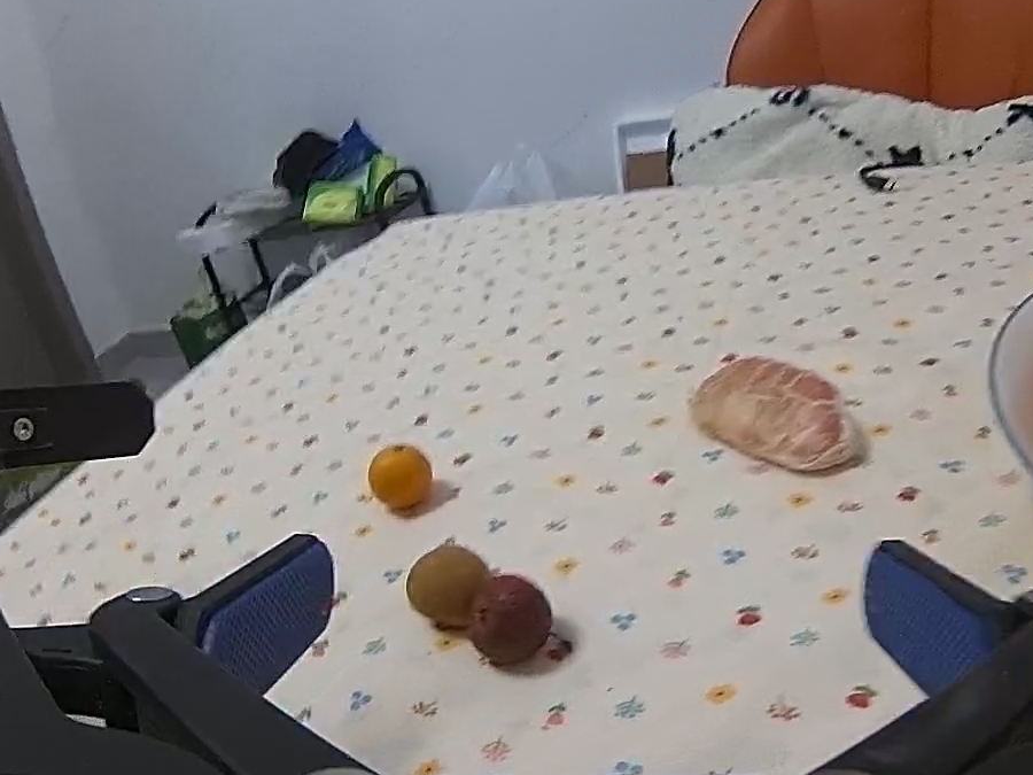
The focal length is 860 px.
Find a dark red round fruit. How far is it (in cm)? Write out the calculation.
Location: (509, 625)
Edge pixels: (470, 613), (551, 628)
Size in the image = √((551 - 470)² + (628 - 613)²) = 82 px
Actual size ≈ 2.4 cm
Depth = focal length × actual size / size in the image = 860 × 2.4 / 82 = 25.2 cm
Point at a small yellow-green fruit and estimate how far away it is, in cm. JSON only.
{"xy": [444, 578], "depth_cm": 25.3}
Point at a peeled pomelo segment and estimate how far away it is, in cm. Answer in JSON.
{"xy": [776, 412], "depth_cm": 30.6}
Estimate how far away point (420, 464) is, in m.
0.324
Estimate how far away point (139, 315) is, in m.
2.653
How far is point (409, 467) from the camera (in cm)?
32.1
